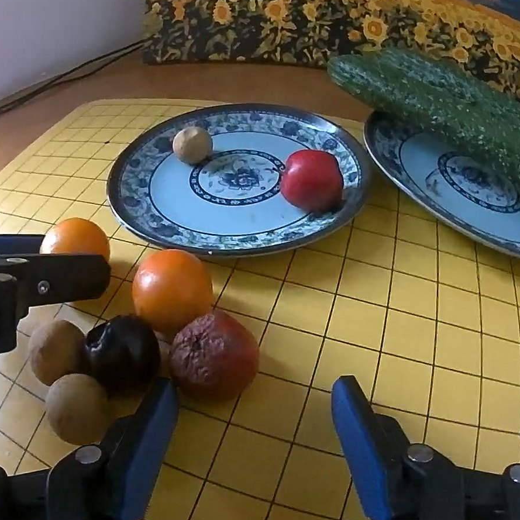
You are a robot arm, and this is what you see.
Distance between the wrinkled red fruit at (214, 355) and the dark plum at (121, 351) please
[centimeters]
Straight line: 3.1 cm.
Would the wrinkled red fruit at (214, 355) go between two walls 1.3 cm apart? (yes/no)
no
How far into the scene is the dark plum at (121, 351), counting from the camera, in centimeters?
Roughly 10.9 cm from the viewpoint.
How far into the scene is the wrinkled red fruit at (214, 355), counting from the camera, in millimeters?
Estimated at 106 mm.
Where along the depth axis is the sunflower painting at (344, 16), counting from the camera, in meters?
Looks like 0.292 m.
